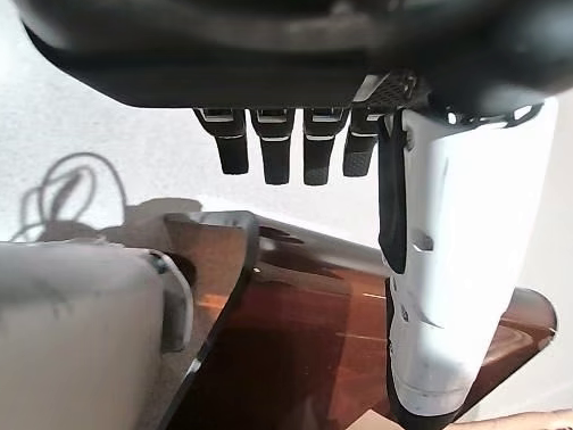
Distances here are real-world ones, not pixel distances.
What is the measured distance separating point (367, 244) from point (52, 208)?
49.5 cm

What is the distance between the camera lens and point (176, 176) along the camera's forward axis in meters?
0.531

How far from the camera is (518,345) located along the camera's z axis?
0.934ft

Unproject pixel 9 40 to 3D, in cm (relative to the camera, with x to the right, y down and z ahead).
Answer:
(-34.1, -21.6, 45.8)

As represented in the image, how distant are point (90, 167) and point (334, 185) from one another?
390mm

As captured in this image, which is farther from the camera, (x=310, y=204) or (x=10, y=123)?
(x=310, y=204)

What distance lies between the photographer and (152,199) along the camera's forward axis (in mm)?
510

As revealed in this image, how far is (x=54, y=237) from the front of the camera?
0.448m

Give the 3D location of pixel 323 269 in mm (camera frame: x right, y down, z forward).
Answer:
(19, 28, 190)

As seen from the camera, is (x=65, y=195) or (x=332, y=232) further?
(x=332, y=232)

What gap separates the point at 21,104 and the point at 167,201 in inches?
8.09

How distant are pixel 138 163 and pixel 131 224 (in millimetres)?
85

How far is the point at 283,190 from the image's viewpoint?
2.021 feet

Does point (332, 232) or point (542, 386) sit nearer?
point (332, 232)

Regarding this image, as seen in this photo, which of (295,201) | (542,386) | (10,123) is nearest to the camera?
(10,123)

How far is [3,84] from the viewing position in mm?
448

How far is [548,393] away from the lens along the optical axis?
0.892 metres

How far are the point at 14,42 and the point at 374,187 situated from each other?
590 millimetres

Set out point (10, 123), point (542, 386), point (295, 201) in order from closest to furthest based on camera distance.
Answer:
point (10, 123) → point (295, 201) → point (542, 386)

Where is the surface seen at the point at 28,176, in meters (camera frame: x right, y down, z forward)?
(-0.305, -0.046, 0.445)

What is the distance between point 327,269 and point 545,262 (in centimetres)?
107.9

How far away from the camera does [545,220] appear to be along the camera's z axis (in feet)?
3.439

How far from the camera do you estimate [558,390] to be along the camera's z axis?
35.97 inches
